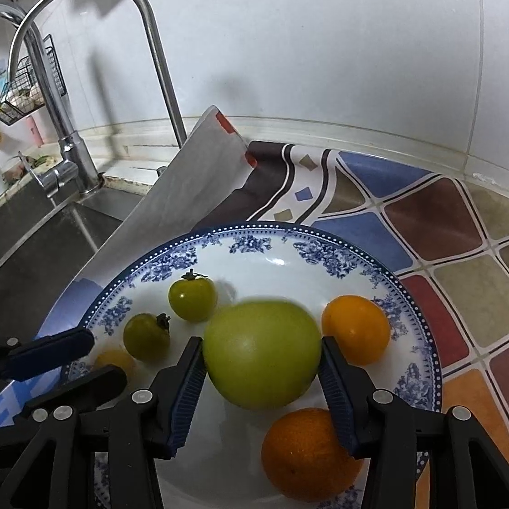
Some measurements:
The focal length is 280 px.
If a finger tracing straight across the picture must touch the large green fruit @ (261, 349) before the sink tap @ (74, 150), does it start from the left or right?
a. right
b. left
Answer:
a. right
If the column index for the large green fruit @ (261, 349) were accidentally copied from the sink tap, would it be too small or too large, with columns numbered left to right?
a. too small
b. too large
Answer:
a. too small
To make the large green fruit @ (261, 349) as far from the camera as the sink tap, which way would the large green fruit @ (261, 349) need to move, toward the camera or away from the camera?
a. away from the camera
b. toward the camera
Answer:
a. away from the camera
